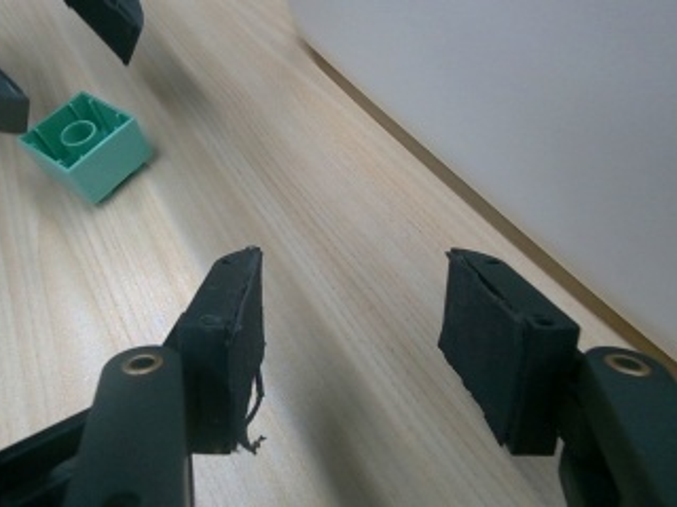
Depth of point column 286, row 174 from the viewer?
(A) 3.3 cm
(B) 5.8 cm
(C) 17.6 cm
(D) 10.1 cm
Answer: C
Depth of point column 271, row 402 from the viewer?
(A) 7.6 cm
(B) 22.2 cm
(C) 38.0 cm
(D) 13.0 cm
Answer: D
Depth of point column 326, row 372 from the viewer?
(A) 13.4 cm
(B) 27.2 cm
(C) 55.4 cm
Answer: A
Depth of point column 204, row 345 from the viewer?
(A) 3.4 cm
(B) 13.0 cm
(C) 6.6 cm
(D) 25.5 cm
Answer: C
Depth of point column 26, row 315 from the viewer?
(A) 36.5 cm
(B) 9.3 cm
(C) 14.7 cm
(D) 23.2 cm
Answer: C
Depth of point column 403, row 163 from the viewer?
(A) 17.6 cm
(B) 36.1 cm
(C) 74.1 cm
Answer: A
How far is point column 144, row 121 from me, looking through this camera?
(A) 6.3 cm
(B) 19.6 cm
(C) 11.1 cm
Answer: B
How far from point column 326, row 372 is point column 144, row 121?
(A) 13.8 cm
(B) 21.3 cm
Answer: A
